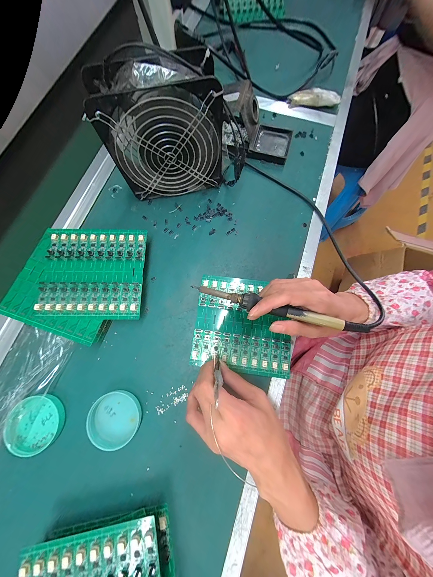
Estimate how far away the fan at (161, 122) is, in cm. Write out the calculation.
Endpoints: (142, 43), (142, 199)
Physical span ≈ 22.2 cm
Apparent span = 199 - 43 = 156 px
Focal length ≈ 190 px
Depth = focal length · physical span / apparent span = 190 · 22.2 / 156 = 27.0 cm
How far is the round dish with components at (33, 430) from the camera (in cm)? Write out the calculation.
Endpoints: (33, 395), (33, 456)
Physical span ≈ 7.9 cm
Apparent span = 456 - 395 = 61 px
Depth = focal length · physical span / apparent span = 190 · 7.9 / 61 = 24.6 cm
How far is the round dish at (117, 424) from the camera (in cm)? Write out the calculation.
Endpoints: (113, 391), (113, 451)
Physical span ≈ 7.9 cm
Apparent span = 451 - 391 = 60 px
Depth = focal length · physical span / apparent span = 190 · 7.9 / 60 = 25.0 cm
